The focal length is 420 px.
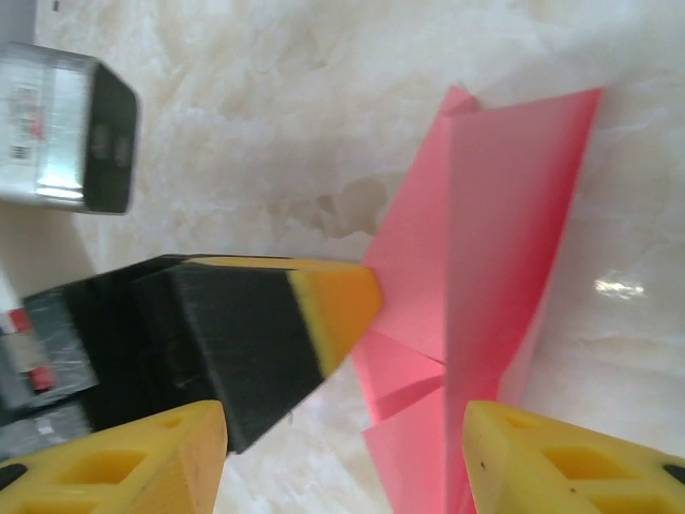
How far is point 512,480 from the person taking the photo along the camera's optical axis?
6.8 cm

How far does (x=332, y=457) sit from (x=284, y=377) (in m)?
0.092

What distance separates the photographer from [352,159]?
19.0 centimetres

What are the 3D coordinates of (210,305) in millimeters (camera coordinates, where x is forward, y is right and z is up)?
(114, -36, -12)

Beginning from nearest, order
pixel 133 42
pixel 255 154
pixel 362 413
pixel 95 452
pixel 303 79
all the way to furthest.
pixel 95 452, pixel 362 413, pixel 303 79, pixel 255 154, pixel 133 42

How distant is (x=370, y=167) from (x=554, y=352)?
10.3 cm

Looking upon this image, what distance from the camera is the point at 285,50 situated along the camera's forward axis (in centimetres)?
21.9

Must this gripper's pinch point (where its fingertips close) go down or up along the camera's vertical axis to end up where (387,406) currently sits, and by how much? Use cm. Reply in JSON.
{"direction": "down", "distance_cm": 2.4}

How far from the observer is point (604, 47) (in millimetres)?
132

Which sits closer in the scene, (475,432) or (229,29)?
(475,432)

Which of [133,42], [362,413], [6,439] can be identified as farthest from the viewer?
[133,42]

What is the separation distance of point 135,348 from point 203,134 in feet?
0.596

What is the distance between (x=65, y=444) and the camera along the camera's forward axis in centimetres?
7.0

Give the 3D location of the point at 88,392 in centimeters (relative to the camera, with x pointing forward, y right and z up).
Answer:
(9.7, -5.9, -3.1)

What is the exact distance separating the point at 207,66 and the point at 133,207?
12.0 centimetres

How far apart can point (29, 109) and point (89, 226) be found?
29.8 centimetres

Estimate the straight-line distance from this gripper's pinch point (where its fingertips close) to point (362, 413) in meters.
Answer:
0.095

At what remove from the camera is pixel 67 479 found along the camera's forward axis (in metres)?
0.063

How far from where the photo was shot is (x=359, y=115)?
0.189 m

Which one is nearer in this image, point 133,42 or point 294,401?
point 294,401

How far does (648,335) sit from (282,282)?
4.26 inches

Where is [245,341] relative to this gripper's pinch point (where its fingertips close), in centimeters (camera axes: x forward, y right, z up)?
(2.3, -2.8, 1.3)

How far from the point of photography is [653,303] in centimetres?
12.2

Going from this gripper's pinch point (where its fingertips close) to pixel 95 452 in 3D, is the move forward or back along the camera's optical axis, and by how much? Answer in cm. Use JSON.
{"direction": "back", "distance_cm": 2.4}

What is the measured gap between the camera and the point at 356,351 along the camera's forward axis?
0.602ft

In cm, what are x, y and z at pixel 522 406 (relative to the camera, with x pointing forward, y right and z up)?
(14.2, 6.1, -4.9)

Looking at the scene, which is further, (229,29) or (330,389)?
(229,29)
